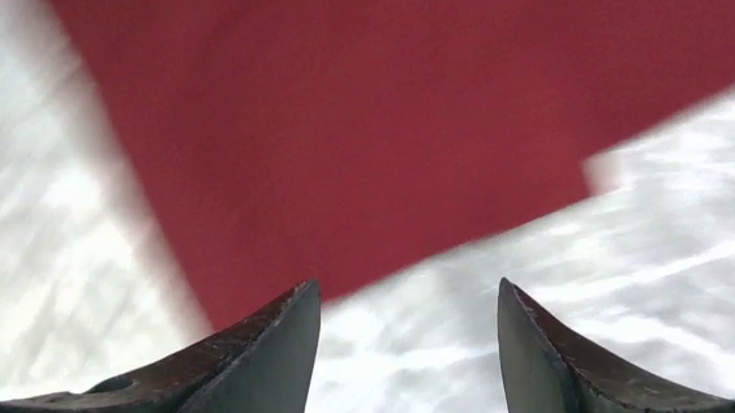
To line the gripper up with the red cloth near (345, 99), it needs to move 3.0 cm left.
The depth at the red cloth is 22.3 cm.
